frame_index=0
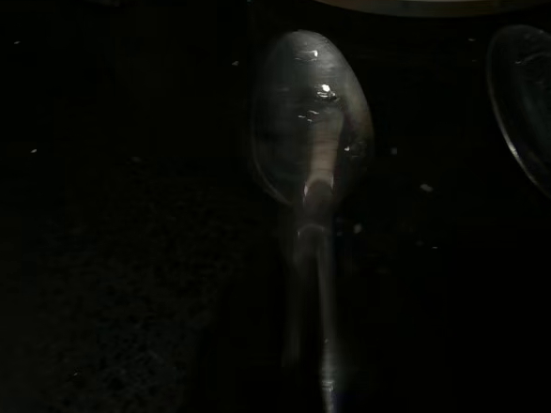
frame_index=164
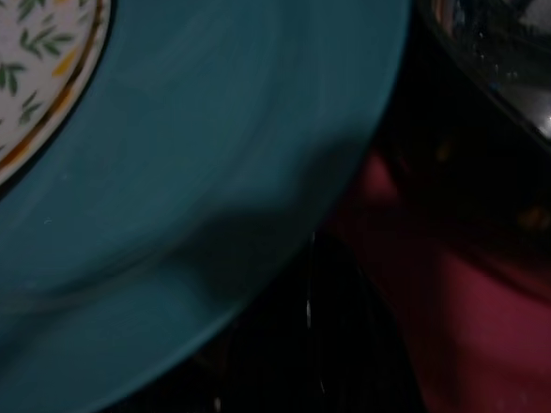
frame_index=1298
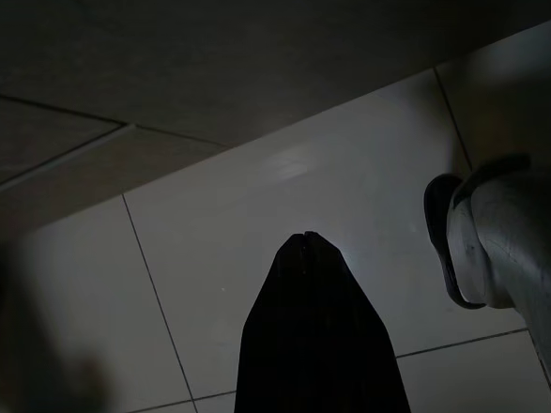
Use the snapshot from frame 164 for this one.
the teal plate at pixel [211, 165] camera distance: 0.099 meters
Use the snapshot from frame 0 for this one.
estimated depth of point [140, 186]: 0.163 meters
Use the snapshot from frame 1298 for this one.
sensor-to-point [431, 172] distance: 0.572 meters
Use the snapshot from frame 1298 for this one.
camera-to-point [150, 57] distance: 0.239 meters
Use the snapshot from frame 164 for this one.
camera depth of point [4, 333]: 0.093 meters
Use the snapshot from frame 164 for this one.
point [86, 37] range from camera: 0.138 meters
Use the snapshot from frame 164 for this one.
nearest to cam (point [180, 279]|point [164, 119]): Point [180, 279]
